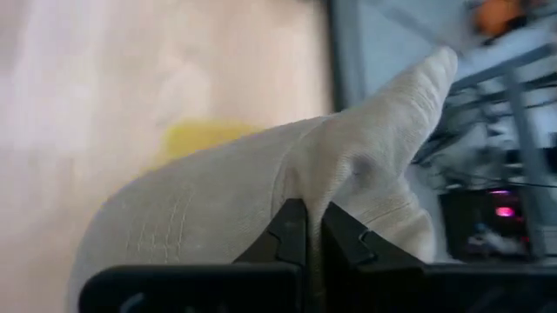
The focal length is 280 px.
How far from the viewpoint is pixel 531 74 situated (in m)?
2.110

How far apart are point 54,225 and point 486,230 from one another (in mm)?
2387

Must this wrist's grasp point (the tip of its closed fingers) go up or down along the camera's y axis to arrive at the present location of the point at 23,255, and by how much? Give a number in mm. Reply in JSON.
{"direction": "down", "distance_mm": 41}

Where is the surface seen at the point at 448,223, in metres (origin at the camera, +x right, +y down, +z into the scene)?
(1.236, 0.478, 2.066)

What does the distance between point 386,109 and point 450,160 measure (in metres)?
2.567

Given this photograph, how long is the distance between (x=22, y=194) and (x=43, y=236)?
30 mm

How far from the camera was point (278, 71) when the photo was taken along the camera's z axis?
32.4cm

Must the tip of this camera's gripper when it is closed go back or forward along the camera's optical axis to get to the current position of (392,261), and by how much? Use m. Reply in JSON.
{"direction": "back", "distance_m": 0.049}

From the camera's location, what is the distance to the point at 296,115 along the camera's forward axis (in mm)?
325

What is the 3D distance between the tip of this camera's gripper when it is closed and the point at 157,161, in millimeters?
164

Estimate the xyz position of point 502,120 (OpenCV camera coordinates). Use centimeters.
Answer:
(175.3, -30.4, 221.4)

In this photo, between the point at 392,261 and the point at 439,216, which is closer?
the point at 392,261

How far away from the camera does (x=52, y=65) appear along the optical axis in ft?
0.664

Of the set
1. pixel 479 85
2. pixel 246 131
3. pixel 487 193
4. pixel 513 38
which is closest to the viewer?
pixel 246 131

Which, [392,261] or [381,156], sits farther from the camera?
[381,156]

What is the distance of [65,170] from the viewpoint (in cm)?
19.4

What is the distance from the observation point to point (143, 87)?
23.5cm

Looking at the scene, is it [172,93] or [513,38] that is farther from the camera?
[513,38]

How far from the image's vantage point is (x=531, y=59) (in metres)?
1.984

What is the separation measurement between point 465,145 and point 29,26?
9.196 feet

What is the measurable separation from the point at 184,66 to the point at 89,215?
148 mm

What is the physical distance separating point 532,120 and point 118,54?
2.693 m

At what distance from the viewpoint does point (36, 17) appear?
203mm

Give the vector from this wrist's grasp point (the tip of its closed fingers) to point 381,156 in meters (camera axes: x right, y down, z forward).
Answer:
(0.029, -0.019, 0.000)

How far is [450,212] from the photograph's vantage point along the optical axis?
2.073 meters

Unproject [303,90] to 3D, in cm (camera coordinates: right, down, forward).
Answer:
(2.7, -8.2, 34.0)

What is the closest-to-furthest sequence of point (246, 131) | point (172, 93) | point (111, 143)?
point (111, 143), point (172, 93), point (246, 131)
